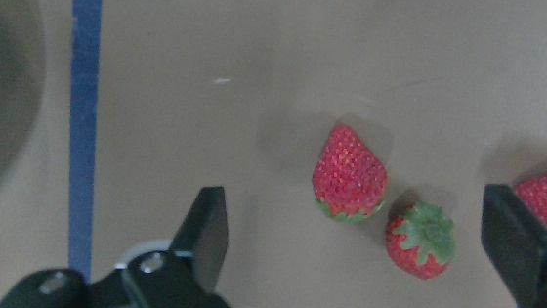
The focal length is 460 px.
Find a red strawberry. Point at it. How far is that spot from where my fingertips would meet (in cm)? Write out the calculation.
Where the fingertips would meet: pixel (353, 200), depth ~ 15.9 cm
Red strawberry: pixel (348, 176), depth ~ 17.9 cm
Ahead = object depth - fingertip depth = 17.9 - 15.9 = 2.0 cm
Right of the fingertips ~ -0.1 cm
Down from the fingertips ~ -0.5 cm
Total distance = sqrt(ahead**2 + right**2 + down**2) = sqrt(2.0**2 + (-0.1)**2 + (-0.5)**2) = 2.1 cm
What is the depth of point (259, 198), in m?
0.21
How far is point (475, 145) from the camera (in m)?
0.21
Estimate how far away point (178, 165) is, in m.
0.20
